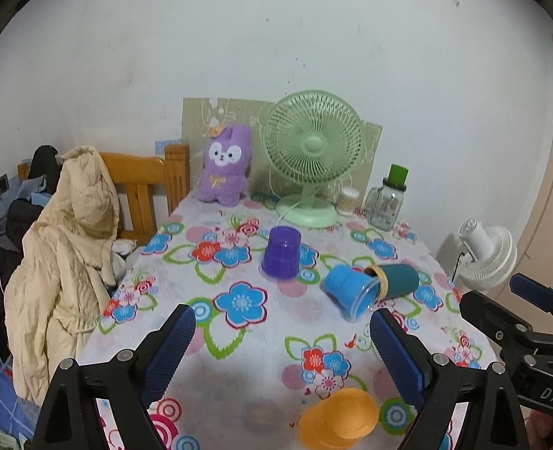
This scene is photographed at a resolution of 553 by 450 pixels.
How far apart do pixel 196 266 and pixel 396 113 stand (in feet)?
2.28

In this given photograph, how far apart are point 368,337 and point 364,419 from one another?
0.18m

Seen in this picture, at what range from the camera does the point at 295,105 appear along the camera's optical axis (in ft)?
1.42

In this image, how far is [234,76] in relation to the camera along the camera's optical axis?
56.0 centimetres

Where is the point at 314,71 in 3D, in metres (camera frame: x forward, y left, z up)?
(0.553, -0.103, 0.433)

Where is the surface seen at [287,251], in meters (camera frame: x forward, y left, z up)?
(0.378, -0.017, -0.043)

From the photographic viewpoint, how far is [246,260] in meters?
0.44

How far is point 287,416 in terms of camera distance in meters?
0.20

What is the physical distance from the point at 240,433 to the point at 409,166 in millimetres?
821

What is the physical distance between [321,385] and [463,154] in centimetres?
89.4

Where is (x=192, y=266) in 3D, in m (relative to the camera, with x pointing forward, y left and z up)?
(0.406, 0.154, -0.074)

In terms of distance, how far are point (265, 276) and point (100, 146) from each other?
73.8 cm

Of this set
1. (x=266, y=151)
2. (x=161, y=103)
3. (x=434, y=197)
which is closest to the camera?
(x=266, y=151)

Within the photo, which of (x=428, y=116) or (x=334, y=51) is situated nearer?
(x=334, y=51)

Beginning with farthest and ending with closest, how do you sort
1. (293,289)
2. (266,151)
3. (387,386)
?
1. (266,151)
2. (293,289)
3. (387,386)

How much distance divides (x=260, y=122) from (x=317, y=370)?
61.7 cm

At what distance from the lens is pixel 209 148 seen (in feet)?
1.98

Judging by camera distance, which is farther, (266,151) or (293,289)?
(266,151)

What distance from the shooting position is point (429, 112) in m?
0.58

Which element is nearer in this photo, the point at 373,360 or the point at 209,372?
the point at 209,372

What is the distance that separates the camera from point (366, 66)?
1.743 feet

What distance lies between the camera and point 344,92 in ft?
1.90

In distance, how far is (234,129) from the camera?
24.14 inches
